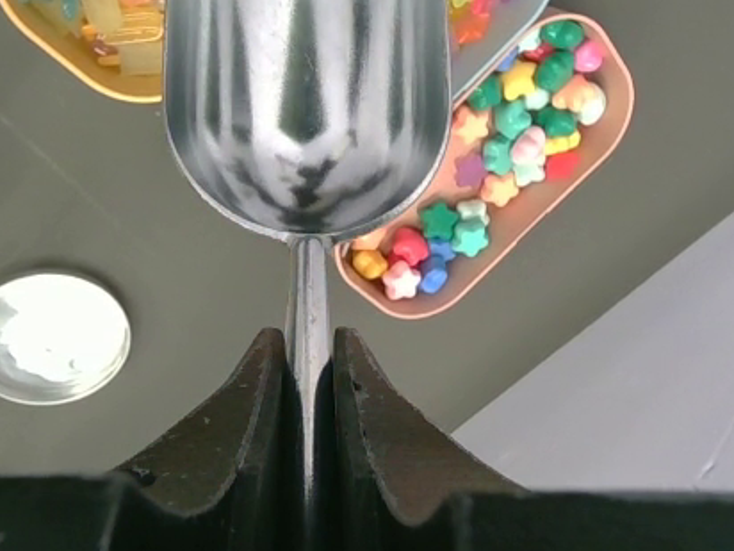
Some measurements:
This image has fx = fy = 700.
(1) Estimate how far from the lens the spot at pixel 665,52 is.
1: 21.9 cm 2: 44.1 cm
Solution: 2
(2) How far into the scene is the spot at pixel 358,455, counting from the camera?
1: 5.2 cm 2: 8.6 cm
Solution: 2
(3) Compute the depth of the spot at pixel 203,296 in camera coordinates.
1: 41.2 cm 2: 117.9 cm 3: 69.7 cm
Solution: 1
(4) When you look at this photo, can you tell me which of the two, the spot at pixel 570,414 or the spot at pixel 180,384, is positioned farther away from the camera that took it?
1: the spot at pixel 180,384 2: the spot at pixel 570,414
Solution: 2
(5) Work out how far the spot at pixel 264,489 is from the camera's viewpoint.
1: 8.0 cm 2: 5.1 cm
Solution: 1
